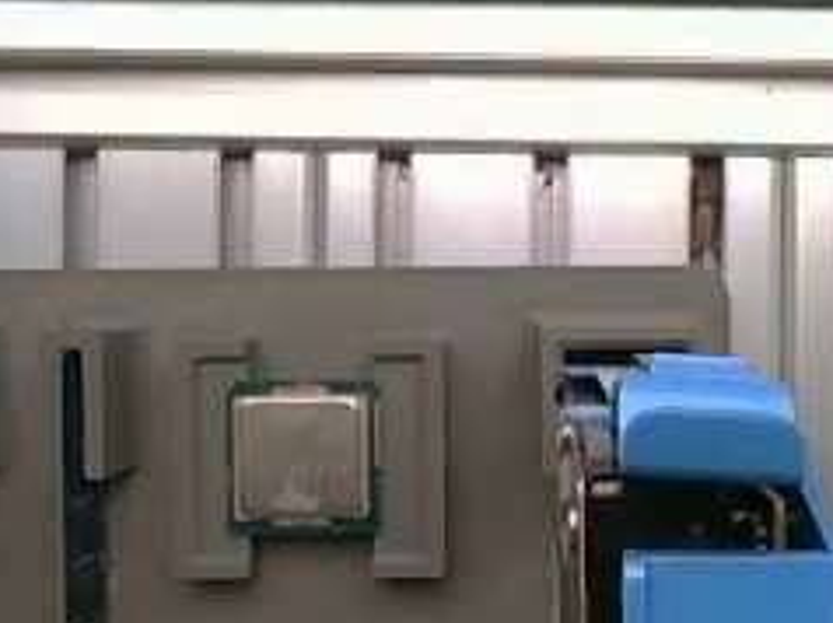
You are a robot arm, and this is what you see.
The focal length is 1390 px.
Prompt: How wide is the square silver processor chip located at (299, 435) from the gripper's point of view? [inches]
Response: Approx. 1.3 inches.

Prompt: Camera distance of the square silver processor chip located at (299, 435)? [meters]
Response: Approx. 0.331 meters.

